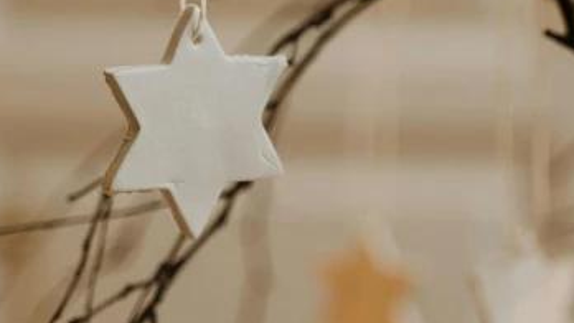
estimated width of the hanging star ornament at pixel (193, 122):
0.045m
